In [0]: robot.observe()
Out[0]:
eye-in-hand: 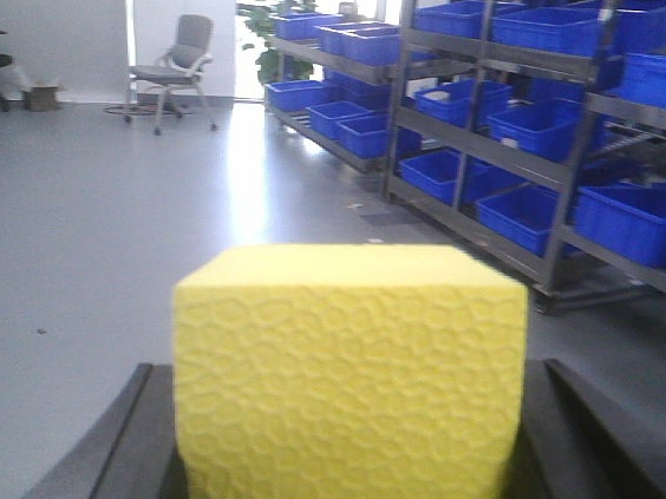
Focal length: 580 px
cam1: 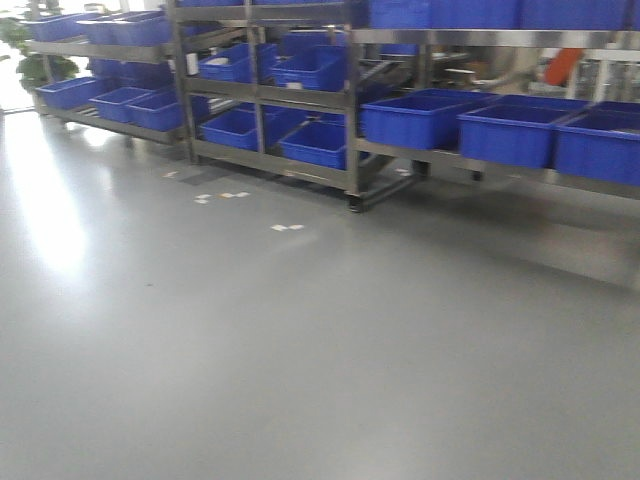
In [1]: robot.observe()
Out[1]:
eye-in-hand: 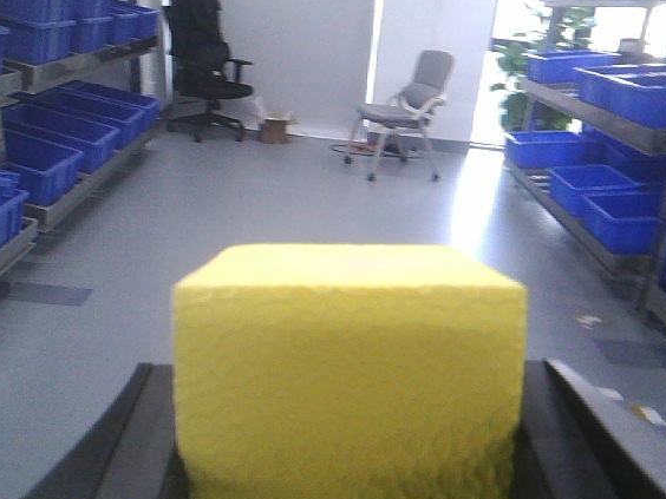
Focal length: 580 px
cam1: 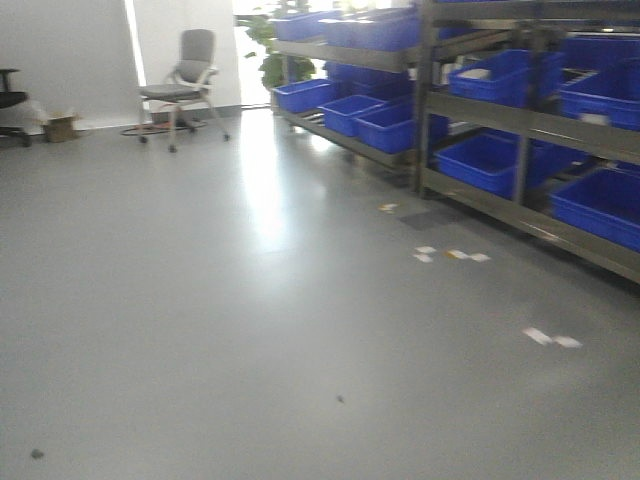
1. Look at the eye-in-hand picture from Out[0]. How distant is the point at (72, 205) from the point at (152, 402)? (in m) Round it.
3.2
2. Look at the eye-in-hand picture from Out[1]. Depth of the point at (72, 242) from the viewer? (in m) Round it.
2.6
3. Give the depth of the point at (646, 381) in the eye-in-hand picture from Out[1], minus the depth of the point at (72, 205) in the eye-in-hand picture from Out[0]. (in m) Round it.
-1.0
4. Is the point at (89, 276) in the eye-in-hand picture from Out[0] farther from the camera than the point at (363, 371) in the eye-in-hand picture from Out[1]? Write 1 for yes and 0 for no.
1
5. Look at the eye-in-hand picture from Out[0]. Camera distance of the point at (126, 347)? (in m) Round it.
1.9
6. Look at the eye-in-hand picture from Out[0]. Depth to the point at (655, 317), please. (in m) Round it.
2.5
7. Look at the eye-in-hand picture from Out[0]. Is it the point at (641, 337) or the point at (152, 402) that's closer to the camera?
point at (152, 402)
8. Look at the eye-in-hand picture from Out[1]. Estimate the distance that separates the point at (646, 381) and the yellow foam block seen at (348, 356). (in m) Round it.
2.3
